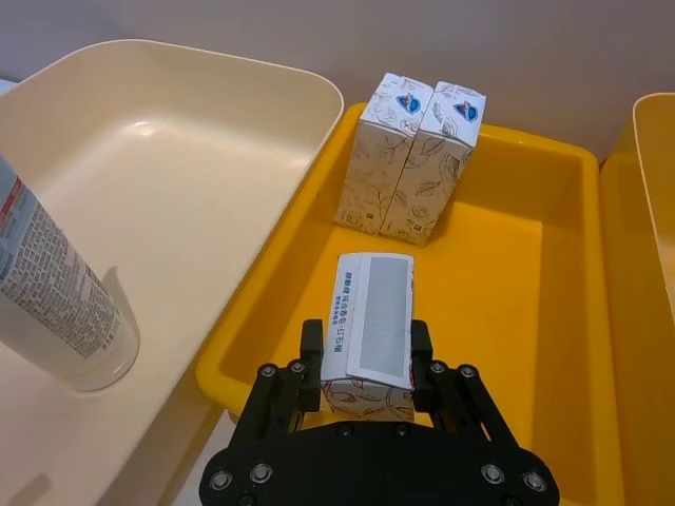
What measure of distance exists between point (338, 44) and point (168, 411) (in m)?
0.270

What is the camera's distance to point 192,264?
1.012 feet

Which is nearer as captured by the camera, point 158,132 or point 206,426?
point 206,426

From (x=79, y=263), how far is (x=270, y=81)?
21.4 centimetres

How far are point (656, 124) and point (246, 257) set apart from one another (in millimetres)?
288

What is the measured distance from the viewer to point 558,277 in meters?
0.265

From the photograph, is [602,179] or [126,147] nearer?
[602,179]

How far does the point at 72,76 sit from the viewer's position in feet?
1.147

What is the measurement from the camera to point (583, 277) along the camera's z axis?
22.5cm

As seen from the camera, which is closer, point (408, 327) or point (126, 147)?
point (408, 327)

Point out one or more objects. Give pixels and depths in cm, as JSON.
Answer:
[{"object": "cream carton", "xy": [374, 311], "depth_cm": 16.0}]

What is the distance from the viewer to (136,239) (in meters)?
0.322

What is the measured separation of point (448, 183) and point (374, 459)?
190mm

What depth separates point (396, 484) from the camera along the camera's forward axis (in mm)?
106

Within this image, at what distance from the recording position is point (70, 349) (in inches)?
8.12

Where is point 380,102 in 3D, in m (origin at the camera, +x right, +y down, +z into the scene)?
(0.026, -0.094, 0.258)

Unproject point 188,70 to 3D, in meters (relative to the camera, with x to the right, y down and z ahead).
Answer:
(-0.134, -0.163, 0.367)

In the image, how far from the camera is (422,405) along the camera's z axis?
5.88 inches
